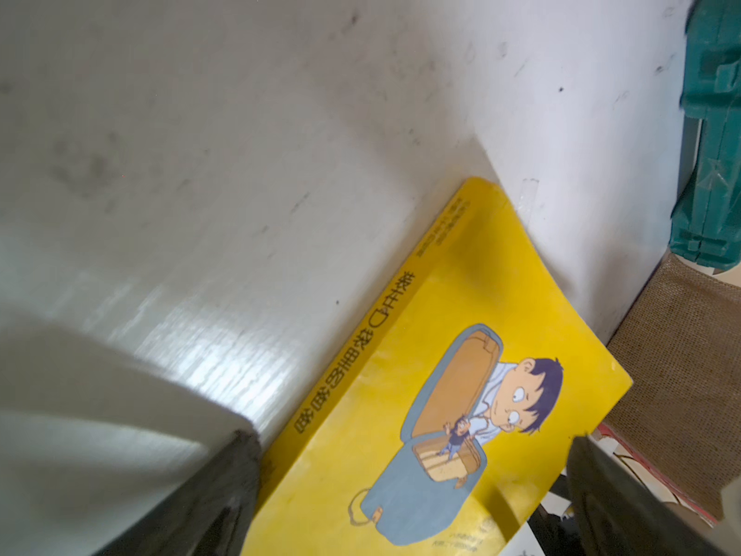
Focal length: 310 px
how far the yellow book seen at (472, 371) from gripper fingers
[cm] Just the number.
4.2

